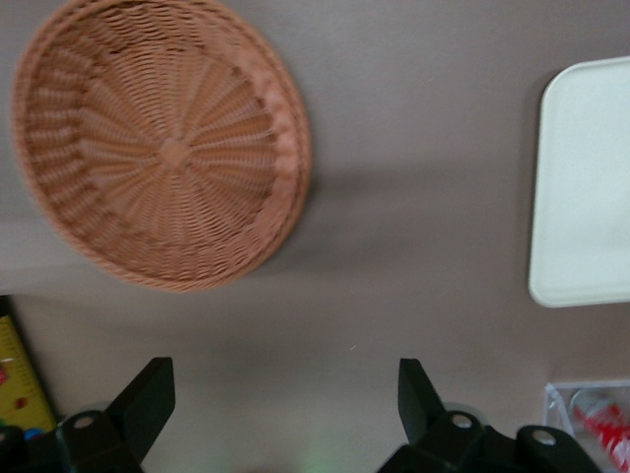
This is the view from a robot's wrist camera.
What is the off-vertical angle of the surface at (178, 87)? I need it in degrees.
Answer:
89°
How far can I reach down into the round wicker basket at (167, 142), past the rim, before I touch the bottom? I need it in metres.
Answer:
0.044 metres
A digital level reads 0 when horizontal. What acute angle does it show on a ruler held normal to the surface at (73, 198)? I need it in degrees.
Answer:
31°
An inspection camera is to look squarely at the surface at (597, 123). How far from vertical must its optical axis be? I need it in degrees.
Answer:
0°
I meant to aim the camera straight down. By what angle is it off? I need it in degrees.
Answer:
20°
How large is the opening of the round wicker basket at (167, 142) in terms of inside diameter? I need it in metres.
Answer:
0.274 metres
